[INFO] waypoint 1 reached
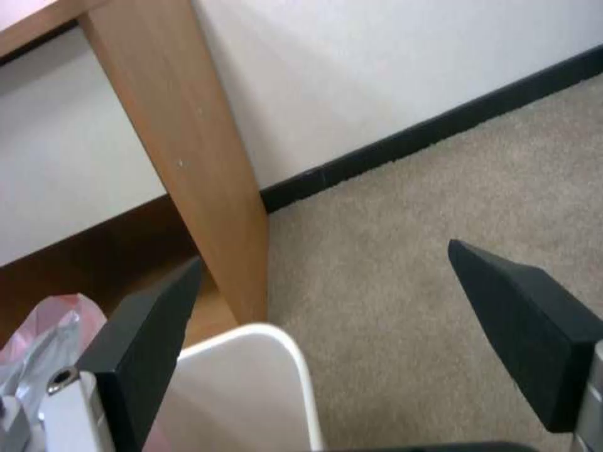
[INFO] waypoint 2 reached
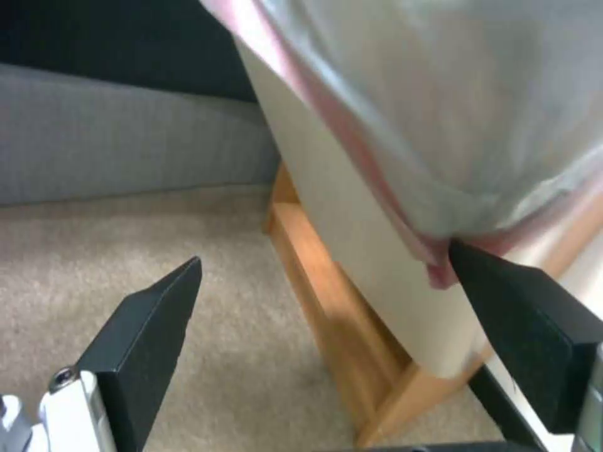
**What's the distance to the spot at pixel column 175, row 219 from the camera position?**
0.626 m

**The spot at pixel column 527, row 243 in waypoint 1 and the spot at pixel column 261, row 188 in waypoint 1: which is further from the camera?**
the spot at pixel column 261, row 188 in waypoint 1

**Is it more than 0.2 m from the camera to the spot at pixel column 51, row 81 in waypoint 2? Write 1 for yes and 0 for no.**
1

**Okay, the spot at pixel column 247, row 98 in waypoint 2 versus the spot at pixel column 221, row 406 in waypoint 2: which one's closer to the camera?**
the spot at pixel column 221, row 406 in waypoint 2

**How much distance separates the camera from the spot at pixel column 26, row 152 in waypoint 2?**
0.486 m

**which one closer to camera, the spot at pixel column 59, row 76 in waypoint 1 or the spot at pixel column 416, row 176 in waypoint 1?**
the spot at pixel column 59, row 76 in waypoint 1

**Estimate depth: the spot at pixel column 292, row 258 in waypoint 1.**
0.664 m

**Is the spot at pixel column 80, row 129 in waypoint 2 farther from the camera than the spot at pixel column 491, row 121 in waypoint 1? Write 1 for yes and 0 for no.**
0

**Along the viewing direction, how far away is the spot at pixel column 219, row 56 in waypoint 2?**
0.537 m

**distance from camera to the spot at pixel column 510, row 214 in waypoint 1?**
0.548 m

